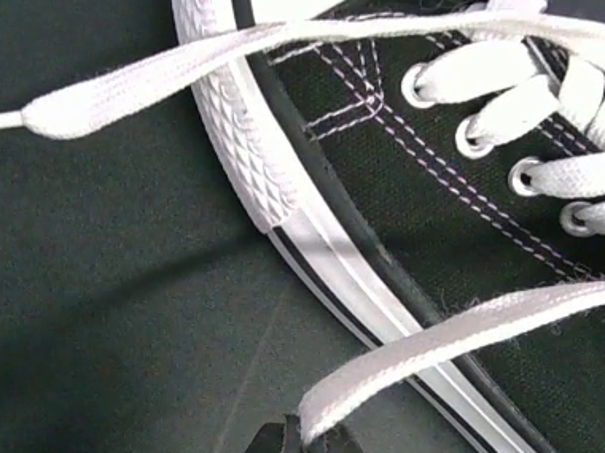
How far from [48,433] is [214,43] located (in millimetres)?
82

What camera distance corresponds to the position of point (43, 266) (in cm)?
12.7

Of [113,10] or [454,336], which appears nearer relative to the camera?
[454,336]

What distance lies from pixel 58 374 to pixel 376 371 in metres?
0.068

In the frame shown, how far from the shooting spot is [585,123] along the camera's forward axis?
5.37 inches

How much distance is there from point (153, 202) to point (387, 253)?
0.176ft

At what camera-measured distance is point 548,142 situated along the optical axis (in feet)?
0.455

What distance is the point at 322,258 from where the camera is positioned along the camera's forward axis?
0.138m

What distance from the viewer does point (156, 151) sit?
0.145m

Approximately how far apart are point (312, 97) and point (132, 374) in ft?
0.225

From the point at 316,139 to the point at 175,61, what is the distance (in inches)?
1.27

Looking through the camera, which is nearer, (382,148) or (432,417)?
(382,148)

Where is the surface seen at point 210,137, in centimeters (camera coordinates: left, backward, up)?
(2.1, -14.5, 2.0)

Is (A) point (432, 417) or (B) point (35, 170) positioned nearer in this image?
(B) point (35, 170)

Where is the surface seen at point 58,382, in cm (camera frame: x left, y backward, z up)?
(4.8, -12.2, -3.1)

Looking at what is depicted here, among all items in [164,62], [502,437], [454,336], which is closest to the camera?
[454,336]

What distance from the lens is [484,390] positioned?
0.137 meters

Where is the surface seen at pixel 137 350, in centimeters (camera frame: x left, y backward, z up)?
(3.5, -13.1, -2.6)

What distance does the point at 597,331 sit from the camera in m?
0.145

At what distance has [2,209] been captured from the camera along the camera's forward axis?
12.7 centimetres

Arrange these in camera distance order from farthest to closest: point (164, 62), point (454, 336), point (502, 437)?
point (502, 437) → point (164, 62) → point (454, 336)

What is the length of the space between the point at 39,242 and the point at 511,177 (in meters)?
0.104

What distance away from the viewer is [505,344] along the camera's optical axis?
0.451 ft
